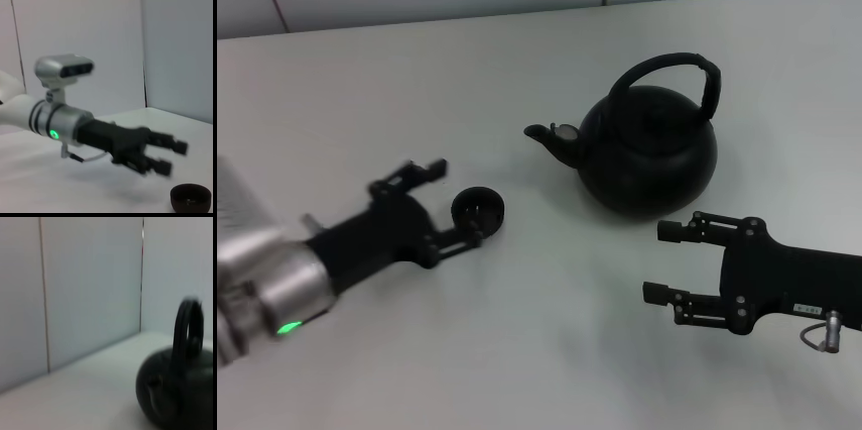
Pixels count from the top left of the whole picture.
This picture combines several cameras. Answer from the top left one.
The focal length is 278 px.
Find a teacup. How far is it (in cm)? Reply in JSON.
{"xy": [190, 198], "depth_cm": 37.0}
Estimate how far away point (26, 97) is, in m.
0.460
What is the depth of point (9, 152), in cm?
63.9
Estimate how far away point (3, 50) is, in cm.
75.7
